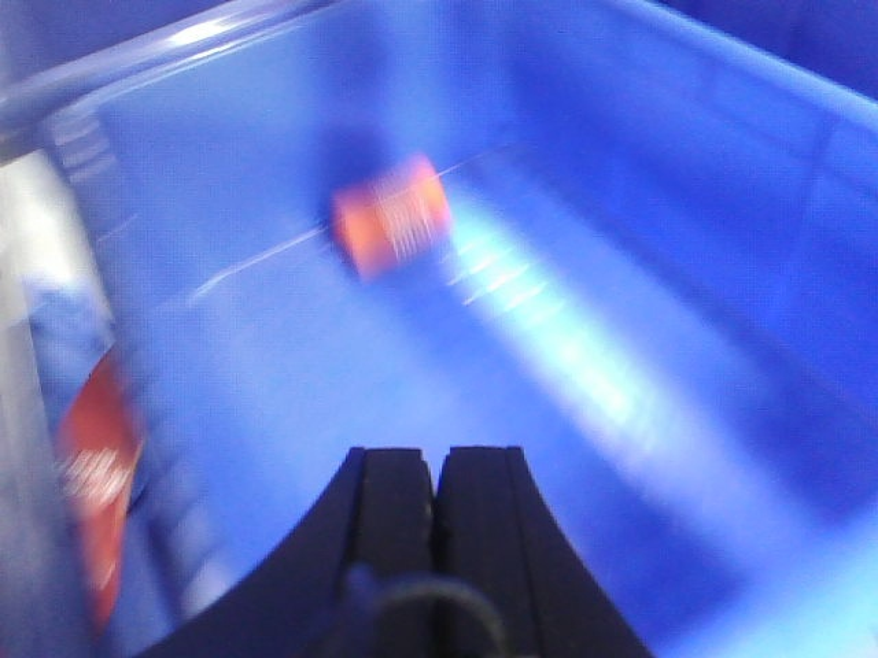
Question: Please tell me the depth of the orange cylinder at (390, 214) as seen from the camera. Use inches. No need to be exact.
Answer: 19 inches

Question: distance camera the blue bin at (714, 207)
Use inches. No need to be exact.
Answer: 16 inches

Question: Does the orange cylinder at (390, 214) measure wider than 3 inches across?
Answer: Yes

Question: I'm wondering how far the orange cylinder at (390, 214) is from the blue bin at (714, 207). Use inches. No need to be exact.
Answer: 8 inches

